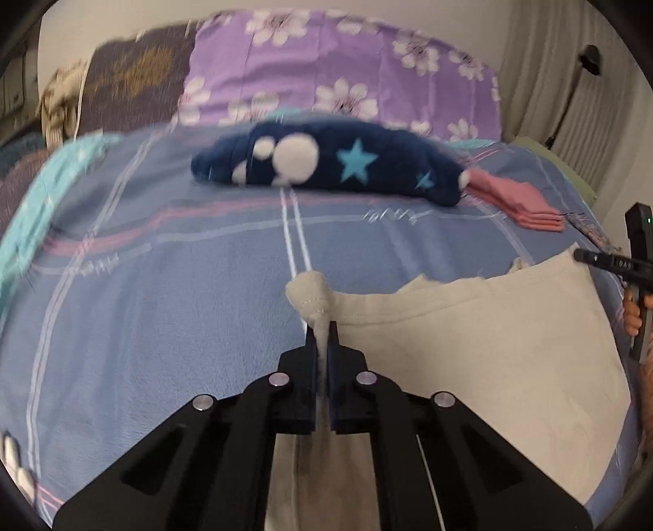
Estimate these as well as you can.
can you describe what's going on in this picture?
a black two-fingered gripper is pinching a piece of cream fabric and lifting part of it. behind it are a dark blue rolled item with stars and dots, a folded pinkish-red cloth and a purple floral pillow. part of another black gripper and someone's fingers show at the right edge.

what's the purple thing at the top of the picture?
it looks like a pillow with a white flower print.

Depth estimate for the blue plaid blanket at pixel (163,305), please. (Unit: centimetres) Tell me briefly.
Approximately 17.4 centimetres.

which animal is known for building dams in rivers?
the beaver

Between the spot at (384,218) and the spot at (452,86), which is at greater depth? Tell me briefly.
The spot at (452,86), I'd say.

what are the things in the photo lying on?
a bed with a blue striped cover

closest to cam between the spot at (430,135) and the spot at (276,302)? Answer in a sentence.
The spot at (276,302) is closer to the camera.

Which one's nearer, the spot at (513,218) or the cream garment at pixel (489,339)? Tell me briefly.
Closer: the cream garment at pixel (489,339)

